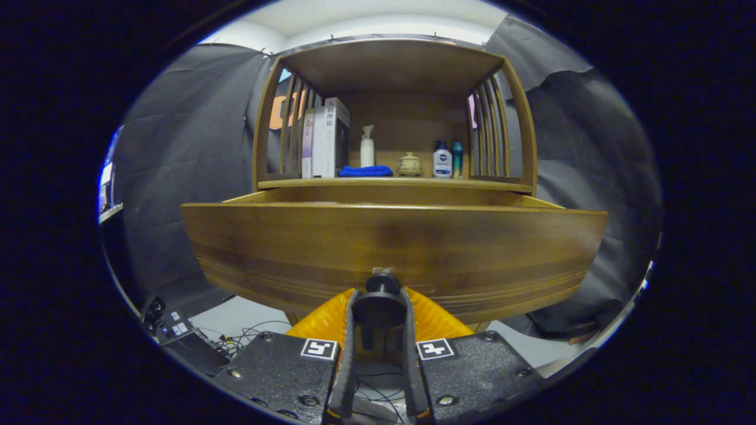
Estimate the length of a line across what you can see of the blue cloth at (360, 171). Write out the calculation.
Real span ≈ 14.2 cm
Endpoints: (339, 171), (391, 171)
Span in the image = 391 − 339 = 52 px
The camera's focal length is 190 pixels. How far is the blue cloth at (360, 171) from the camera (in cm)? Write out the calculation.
Depth = focal length × real span ÷ span in the image = 190 × 14.2 ÷ 52 = 51.9 cm
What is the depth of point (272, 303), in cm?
15.4
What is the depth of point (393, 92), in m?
0.548
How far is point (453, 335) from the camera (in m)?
0.073
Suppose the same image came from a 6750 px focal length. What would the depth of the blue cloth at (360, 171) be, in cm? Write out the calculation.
Depth = focal length × real span ÷ span in the image = 6750 × 14.2 ÷ 52 = 1843.3 cm
